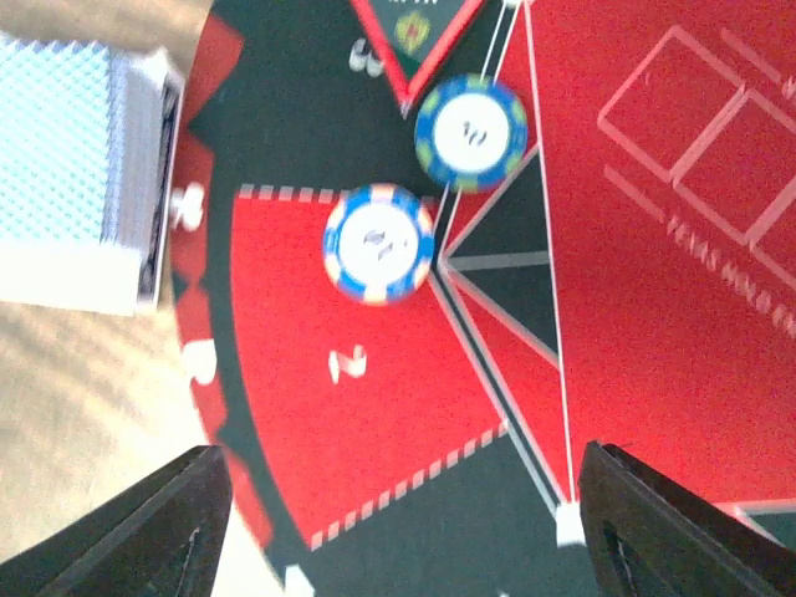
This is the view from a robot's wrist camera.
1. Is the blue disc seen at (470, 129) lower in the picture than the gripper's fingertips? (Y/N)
N
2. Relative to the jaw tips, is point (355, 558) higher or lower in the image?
lower
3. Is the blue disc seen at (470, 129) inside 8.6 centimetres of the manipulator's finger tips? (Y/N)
N
